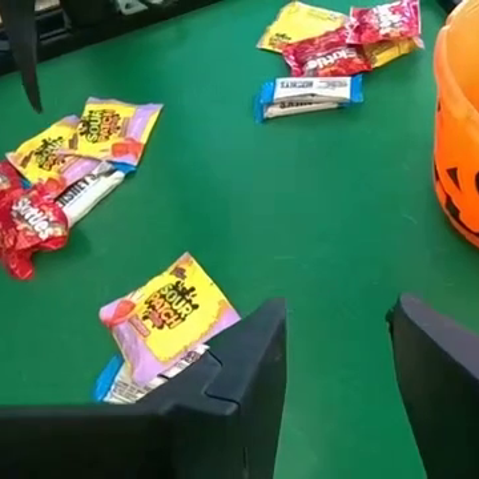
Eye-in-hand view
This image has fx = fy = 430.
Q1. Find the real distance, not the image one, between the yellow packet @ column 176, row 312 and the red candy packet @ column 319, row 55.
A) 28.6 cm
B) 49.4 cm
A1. A

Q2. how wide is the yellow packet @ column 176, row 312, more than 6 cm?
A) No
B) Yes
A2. B

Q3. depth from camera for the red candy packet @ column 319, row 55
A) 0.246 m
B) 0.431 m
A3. B

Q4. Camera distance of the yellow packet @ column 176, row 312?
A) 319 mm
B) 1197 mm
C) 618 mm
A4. A

